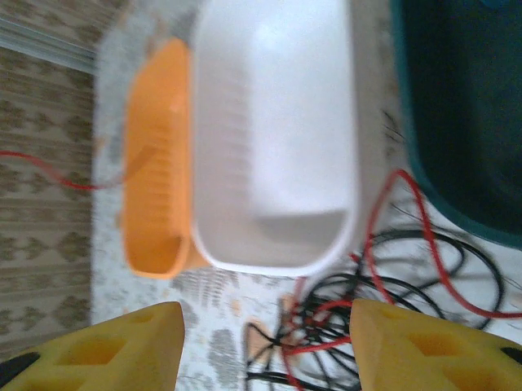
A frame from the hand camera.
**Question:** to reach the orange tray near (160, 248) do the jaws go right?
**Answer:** no

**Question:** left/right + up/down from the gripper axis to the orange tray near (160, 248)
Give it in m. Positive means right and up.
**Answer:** (-0.129, -0.159)

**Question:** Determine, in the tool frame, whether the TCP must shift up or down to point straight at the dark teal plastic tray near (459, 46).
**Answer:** up

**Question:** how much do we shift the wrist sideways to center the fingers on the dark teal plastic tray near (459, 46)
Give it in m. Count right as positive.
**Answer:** 0.116

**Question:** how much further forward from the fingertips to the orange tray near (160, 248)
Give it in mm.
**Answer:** 266

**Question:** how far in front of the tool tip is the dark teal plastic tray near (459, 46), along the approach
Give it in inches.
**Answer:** 5.3

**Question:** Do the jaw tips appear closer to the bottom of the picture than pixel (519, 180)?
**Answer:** yes

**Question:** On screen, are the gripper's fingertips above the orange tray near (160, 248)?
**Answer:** no

